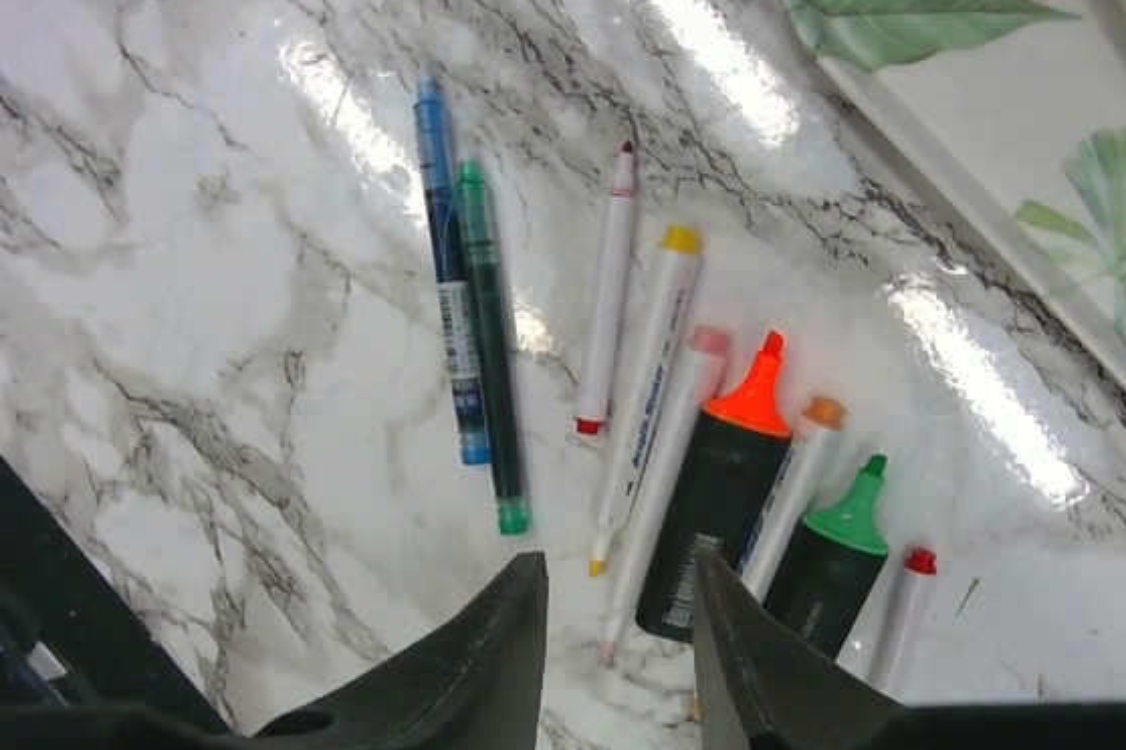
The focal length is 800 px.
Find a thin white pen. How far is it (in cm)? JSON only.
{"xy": [620, 206], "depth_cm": 22.9}
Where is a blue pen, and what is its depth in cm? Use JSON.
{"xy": [432, 119], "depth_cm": 23.3}
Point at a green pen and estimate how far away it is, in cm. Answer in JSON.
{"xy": [473, 192], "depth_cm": 23.6}
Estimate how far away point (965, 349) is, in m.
0.226
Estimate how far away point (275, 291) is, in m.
0.262
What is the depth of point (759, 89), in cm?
22.1
